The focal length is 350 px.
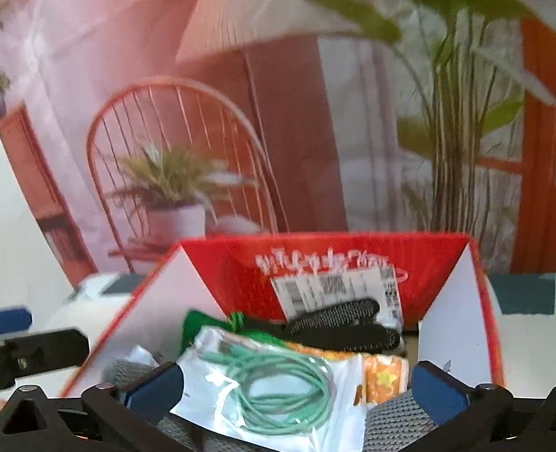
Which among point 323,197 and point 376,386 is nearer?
point 376,386

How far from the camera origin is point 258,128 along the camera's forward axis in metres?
0.536

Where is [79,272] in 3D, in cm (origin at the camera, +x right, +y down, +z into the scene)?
(-56.6, 11.0, 88.7)

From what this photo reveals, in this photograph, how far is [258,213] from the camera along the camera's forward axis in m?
0.625

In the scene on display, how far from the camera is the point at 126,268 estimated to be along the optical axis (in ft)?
2.683

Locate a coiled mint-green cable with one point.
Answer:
[286,395]

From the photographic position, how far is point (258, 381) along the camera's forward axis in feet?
0.814

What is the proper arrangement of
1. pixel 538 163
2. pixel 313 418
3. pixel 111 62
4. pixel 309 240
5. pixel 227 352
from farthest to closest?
1. pixel 111 62
2. pixel 538 163
3. pixel 309 240
4. pixel 227 352
5. pixel 313 418

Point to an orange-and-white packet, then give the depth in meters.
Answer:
(385,372), 0.261 meters

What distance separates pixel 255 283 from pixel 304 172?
0.240 metres

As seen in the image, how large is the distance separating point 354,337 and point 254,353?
4.06 inches

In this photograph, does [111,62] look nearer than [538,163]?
No

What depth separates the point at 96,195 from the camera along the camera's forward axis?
71.5cm

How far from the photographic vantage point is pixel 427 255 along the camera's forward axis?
0.972ft

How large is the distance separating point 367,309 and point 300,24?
37.9cm

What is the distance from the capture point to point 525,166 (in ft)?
1.359

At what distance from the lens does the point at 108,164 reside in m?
0.660

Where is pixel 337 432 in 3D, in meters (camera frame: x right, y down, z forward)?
(0.038, 0.133, 0.199)

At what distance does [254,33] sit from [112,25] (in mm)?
268
